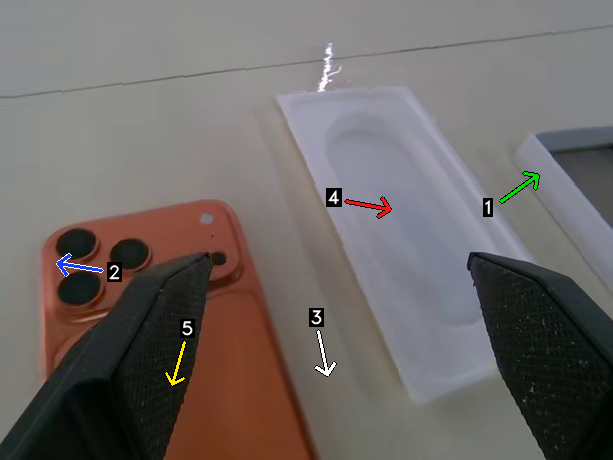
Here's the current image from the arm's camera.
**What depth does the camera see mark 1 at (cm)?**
24 cm

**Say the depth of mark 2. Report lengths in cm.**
14 cm

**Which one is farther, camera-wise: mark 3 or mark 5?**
mark 3

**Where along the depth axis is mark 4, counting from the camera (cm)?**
20 cm

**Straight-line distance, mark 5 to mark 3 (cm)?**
9 cm

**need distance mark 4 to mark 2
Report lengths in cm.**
15 cm

